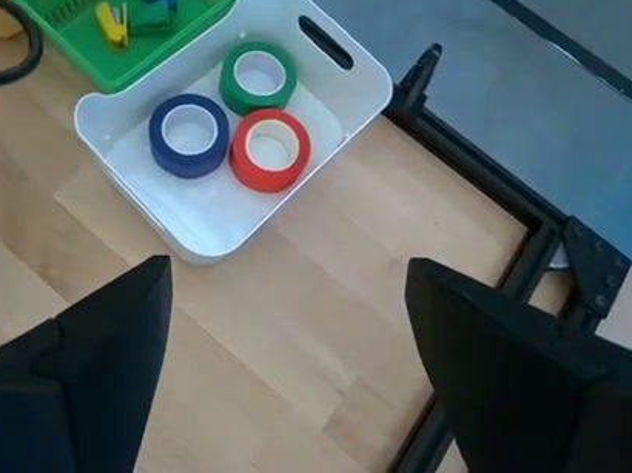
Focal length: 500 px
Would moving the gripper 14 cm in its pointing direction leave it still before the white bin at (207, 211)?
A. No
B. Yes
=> B.
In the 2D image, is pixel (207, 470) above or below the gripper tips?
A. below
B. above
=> A.
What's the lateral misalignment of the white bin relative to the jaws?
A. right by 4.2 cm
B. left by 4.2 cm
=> B.
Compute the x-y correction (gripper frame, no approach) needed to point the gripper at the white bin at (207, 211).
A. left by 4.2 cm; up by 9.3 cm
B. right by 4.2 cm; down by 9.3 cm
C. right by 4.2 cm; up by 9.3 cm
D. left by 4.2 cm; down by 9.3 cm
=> D.
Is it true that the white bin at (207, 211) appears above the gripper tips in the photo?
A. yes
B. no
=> A.
